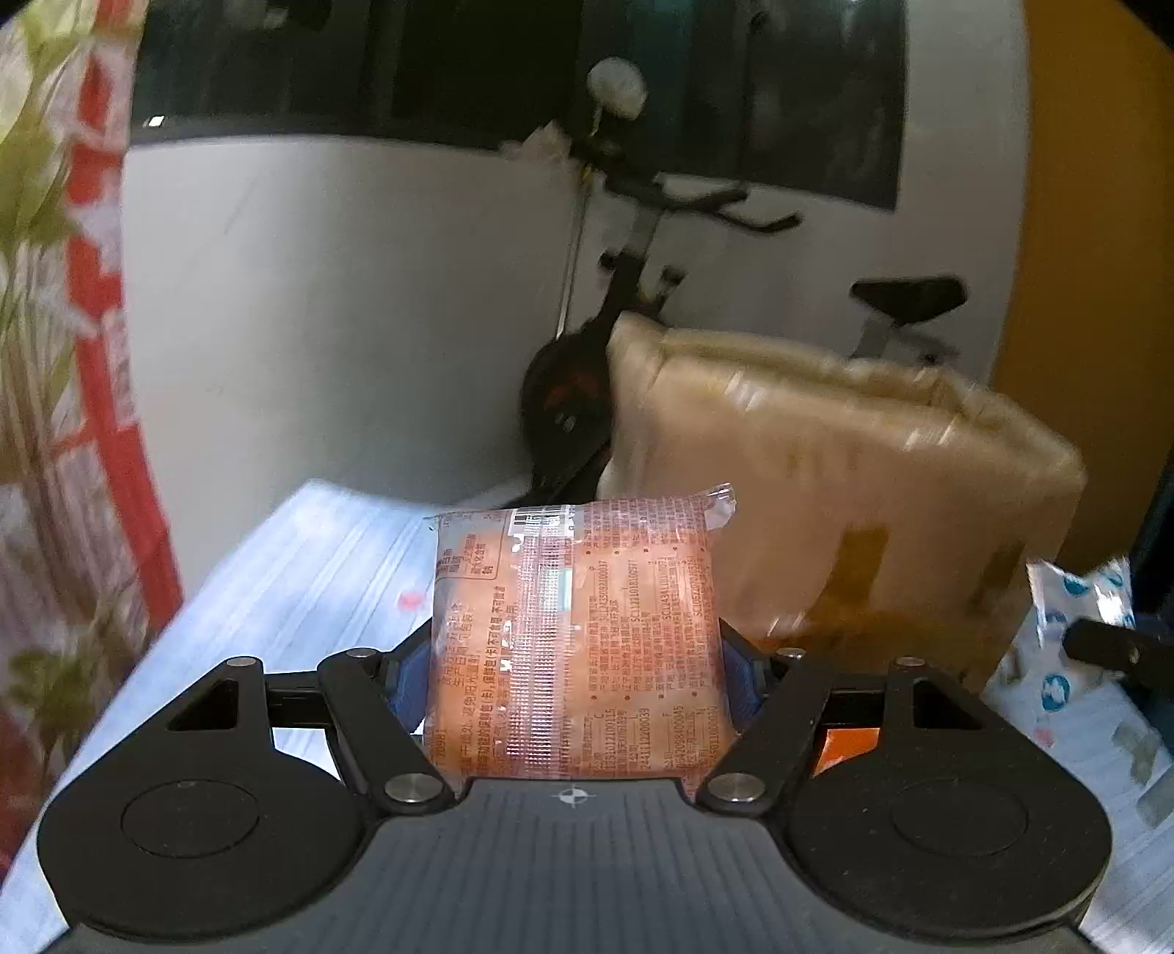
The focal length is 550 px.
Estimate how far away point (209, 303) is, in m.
0.823
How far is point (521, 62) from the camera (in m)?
1.257
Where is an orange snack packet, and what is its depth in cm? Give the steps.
Pixel: (573, 639)
Endpoints: (432, 638), (719, 637)
Size in pixels = √((719 − 432)² + (638 − 637)²) = 287 px
True size ≈ 6.6 cm
Distance from the camera = focal length × true size / size in pixels = 550 × 6.6 / 287 = 12.6 cm
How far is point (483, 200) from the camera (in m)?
1.260
